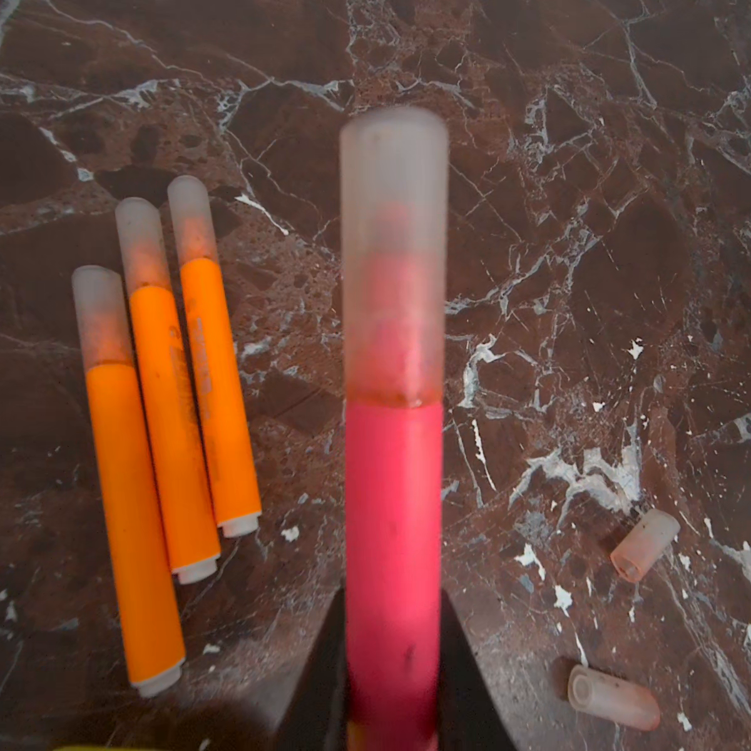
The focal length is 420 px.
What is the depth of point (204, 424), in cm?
15.2
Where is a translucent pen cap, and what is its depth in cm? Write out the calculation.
Pixel: (106, 342)
Edge pixels: (94, 265), (108, 362)
Size in the image = √((108 − 94)² + (362 − 265)²) = 98 px
True size ≈ 3.4 cm
Depth = focal length × true size ÷ size in the image = 420 × 3.4 ÷ 98 = 14.6 cm
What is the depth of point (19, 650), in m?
0.127
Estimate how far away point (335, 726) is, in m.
0.066
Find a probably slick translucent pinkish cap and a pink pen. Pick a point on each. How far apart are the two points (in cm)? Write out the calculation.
Probably slick translucent pinkish cap: pixel (656, 527), depth ≈ 20.8 cm
Pink pen: pixel (393, 142), depth ≈ 5.9 cm
Gap in the image plane ≈ 16.4 cm
Depth gap = 20.8 − 5.9 = 14.9 cm
Distance = √(gap in the image plane² + depth gap²) = √(16.4² + 14.9²) = 22.2 cm
